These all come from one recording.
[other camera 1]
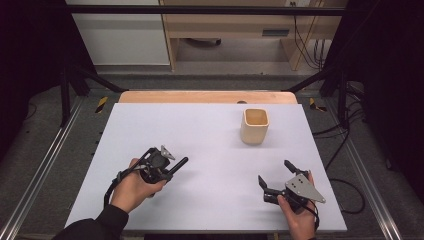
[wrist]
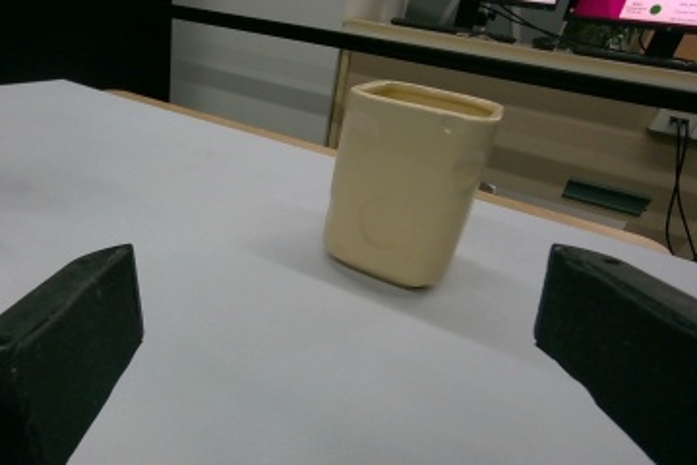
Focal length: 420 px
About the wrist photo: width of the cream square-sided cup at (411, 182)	8 centimeters.
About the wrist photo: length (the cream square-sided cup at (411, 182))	13 centimeters.
